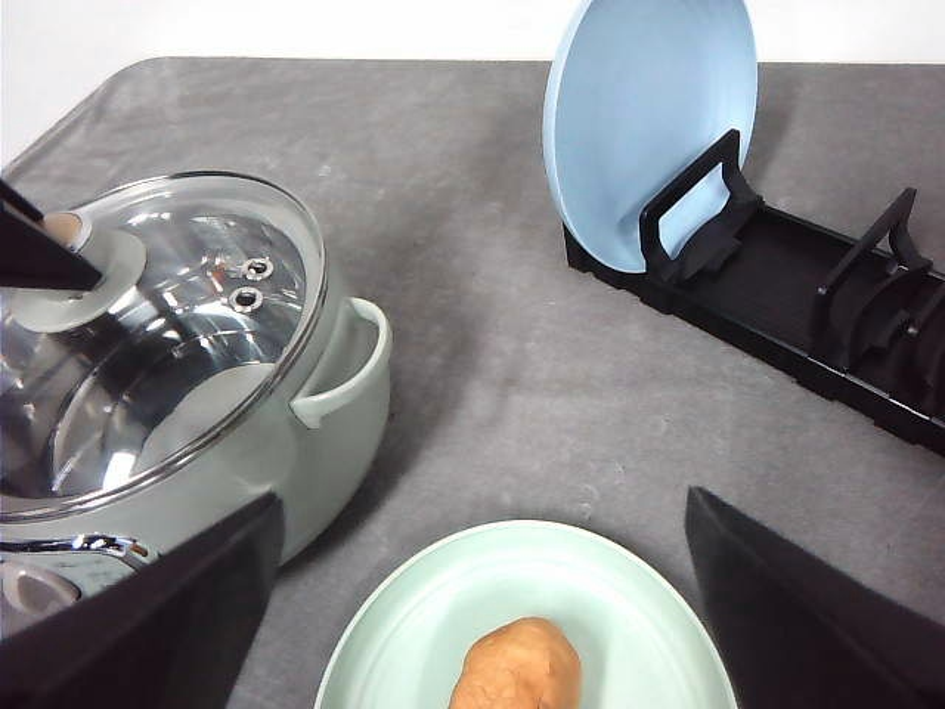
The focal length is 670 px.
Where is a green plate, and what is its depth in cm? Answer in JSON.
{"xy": [647, 653], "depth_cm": 33.6}
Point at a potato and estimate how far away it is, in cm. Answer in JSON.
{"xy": [523, 665], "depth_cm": 29.6}
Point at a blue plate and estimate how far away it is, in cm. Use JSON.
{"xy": [654, 77], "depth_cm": 45.1}
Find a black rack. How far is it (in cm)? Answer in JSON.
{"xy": [845, 313], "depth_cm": 42.1}
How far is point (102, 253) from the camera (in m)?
0.34
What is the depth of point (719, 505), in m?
0.12
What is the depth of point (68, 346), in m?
0.45
